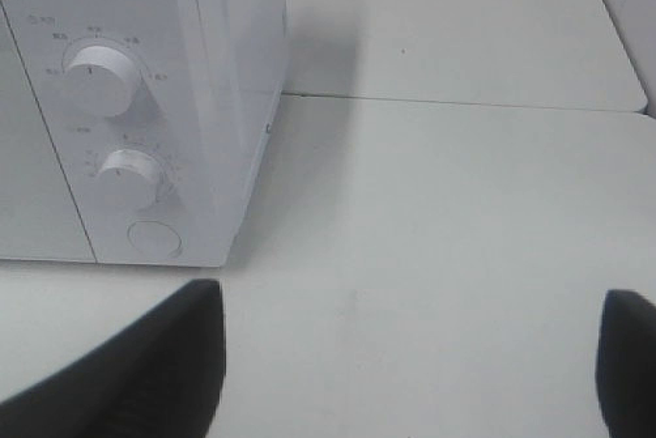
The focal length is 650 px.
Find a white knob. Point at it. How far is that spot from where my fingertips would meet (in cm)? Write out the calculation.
Where the fingertips would meet: at (419, 330), depth ≈ 12.0 cm
White knob: at (102, 79), depth ≈ 34.9 cm
Forward = object depth − fingertip depth = 34.9 − 12.0 = 22.9 cm
Right of the fingertips ≈ -16.8 cm
Down from the fingertips ≈ -7.5 cm
Total distance = √(forward² + right² + down²) = √(22.9² + (-16.8)² + (-7.5)²) = 29.4 cm
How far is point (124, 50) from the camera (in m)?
0.35
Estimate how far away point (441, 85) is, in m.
0.69
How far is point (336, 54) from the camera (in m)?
0.72
